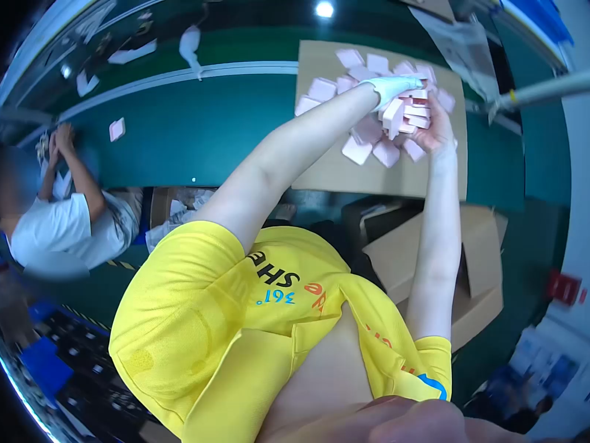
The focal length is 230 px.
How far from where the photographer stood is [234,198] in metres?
0.24

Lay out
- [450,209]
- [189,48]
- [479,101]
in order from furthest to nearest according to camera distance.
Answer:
[479,101] → [189,48] → [450,209]

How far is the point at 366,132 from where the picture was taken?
495 millimetres

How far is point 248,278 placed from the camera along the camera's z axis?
0.20m

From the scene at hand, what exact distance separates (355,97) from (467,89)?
1.922 ft

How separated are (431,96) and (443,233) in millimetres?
242

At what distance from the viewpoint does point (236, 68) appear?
49.0 centimetres

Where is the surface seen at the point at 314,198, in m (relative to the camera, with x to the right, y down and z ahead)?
(0.111, -0.132, 1.282)

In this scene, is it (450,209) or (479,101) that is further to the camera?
(479,101)

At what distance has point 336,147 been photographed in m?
0.50

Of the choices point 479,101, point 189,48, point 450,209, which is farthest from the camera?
point 479,101

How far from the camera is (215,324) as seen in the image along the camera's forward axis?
0.14 meters

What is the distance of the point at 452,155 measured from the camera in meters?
0.30

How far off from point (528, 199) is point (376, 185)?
70.8cm

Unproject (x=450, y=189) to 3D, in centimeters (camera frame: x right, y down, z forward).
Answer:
(24.9, -5.2, 30.2)

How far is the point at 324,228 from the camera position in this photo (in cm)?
91.3

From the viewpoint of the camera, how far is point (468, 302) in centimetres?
68.8

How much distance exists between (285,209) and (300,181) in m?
0.74

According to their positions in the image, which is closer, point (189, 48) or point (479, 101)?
point (189, 48)

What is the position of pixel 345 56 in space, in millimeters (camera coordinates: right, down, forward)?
(121, -428, 465)

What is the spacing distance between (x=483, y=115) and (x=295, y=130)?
0.68 meters

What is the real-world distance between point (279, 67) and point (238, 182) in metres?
0.43
